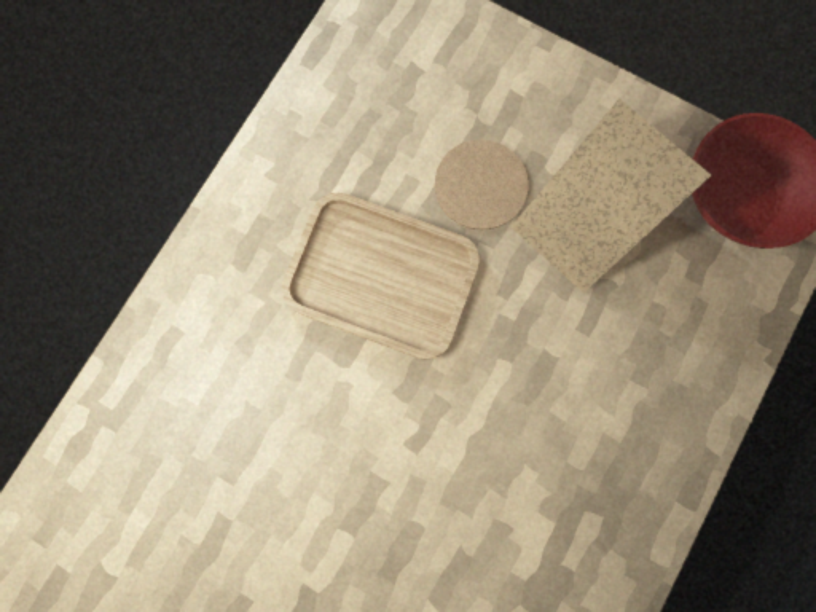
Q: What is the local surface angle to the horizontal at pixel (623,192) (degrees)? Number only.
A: 48
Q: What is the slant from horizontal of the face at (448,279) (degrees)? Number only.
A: 0
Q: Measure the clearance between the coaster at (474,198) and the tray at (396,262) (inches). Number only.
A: 0.6
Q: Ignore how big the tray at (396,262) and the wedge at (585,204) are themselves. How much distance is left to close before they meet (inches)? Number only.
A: 1.8
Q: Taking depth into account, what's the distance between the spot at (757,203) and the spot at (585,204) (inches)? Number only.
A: 7.8
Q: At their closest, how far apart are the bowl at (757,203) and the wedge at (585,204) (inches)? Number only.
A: 1.0
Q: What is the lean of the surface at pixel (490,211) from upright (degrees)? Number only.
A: 90
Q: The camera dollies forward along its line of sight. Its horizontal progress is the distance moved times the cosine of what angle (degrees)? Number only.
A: 81
